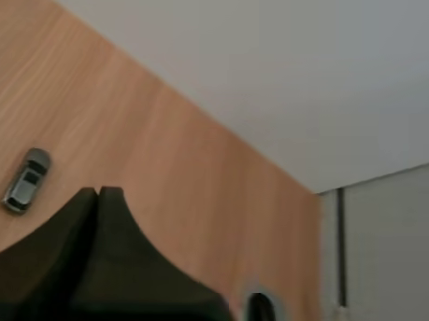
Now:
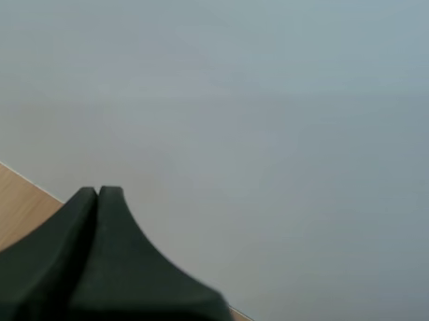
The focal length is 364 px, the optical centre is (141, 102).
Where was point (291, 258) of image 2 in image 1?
[275, 40]
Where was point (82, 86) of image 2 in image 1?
out of view
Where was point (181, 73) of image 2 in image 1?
out of view
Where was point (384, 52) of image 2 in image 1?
out of view
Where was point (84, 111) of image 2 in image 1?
out of view
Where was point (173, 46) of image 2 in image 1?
out of view
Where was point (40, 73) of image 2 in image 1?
out of view
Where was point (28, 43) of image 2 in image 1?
out of view
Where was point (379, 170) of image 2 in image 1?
out of view
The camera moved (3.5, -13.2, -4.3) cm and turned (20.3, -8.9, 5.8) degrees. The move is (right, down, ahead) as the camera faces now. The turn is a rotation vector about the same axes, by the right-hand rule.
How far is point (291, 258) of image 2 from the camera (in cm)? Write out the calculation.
Same point in image 1: (275, 40)
Lens distortion: small
Without the rotation = (275, 40) rotated by (-20.3, 8.9, -5.8) degrees = (342, 153)
Shift in y = 153 - 258 = -105 px
Pixels from centre = 153 - 102 = 51 px
Depth = (focal length * move down - pixels from centre * move ahead) / shift = (364 * (-13.2) - 51 * (-4.3)) / (-105) = (-4804.8 - (-219.3)) / (-105) = -4585.5 / (-105) = 43.7 cm
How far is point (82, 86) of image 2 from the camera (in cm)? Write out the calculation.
Same point in image 1: out of view, so can't triangulate
Estimated depth: about 40.8 cm
